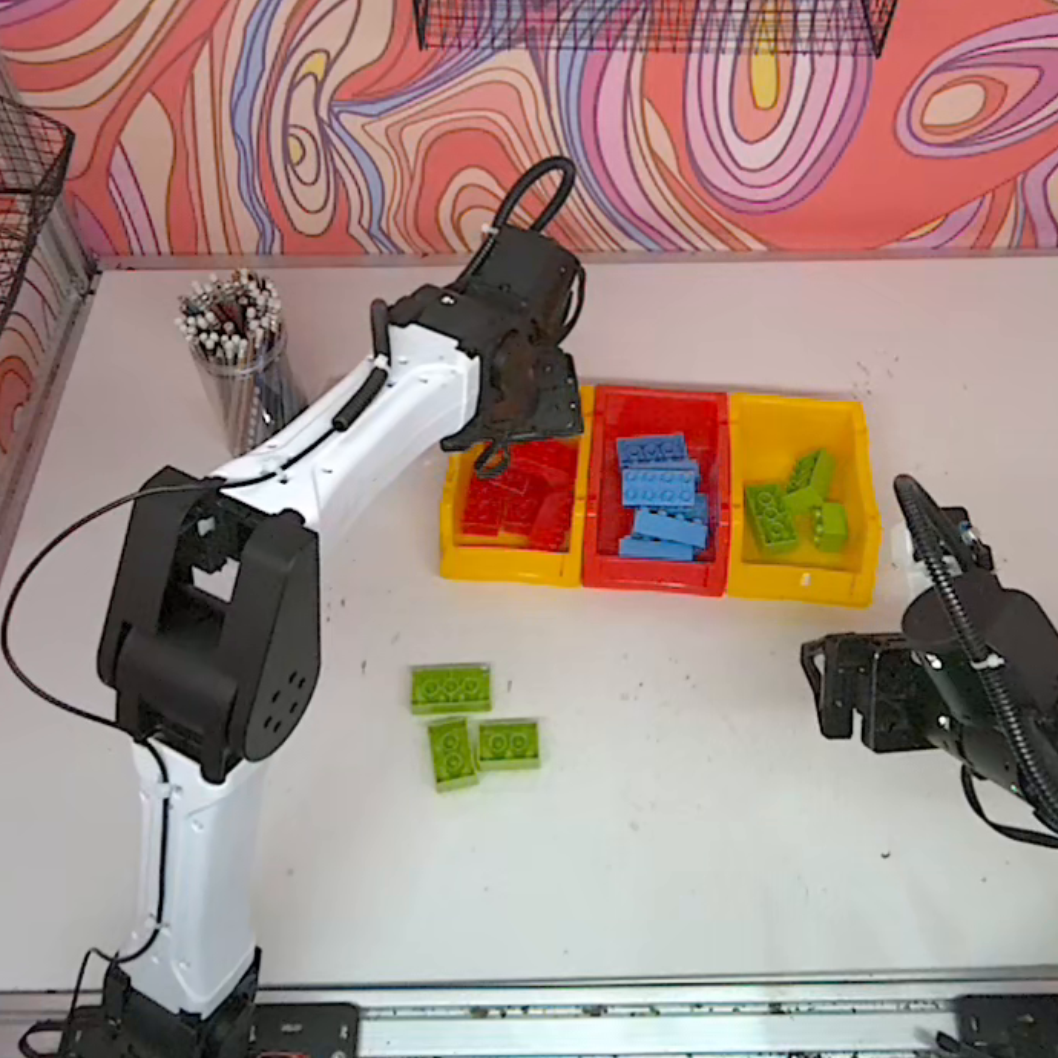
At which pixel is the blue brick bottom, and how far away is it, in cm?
(666, 531), 97.5 cm
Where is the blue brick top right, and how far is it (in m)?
(658, 453), 1.050 m
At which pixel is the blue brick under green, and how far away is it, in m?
(675, 494), 0.998 m
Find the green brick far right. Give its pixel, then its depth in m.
(773, 508), 1.013 m
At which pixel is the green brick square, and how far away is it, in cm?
(499, 742), 87.3 cm
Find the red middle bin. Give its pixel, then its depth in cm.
(620, 411), 106.5 cm
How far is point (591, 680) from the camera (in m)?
0.928
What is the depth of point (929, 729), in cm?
66.3
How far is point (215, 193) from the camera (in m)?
1.218
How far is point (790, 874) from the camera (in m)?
0.830
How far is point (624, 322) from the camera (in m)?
1.263
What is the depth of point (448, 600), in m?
0.969
